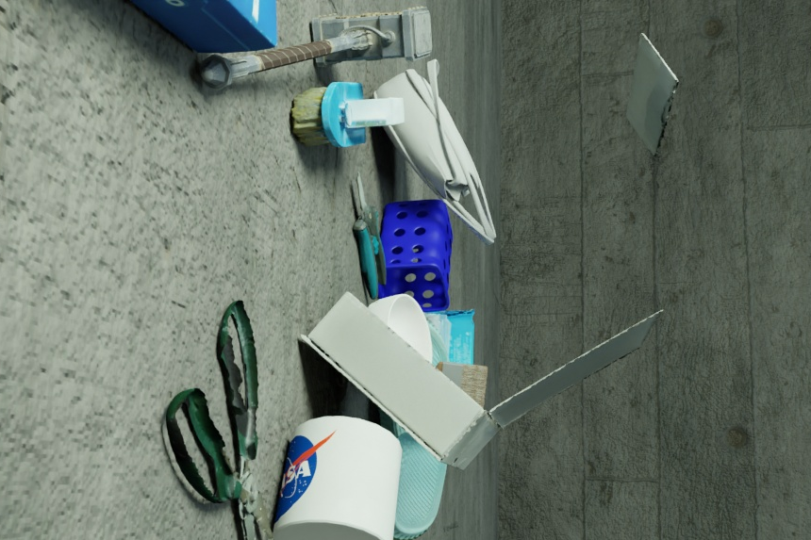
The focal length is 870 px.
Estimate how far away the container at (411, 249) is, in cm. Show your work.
Edges: (429, 199), (426, 312)
True span parallel to the image plane ≈ 13.8 cm
Span in the image = √((429 - 426)² + (312 - 199)²) = 113 px
Distance = focal length · true span / span in the image = 870 · 13.8 / 113 = 106.2 cm
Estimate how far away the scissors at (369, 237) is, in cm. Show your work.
Edges: (360, 174), (369, 299)
True span parallel to the image plane ≈ 13.8 cm
Span in the image = √((369 - 360)² + (299 - 174)²) = 125 px
Distance = focal length · true span / span in the image = 870 · 13.8 / 125 = 96.0 cm
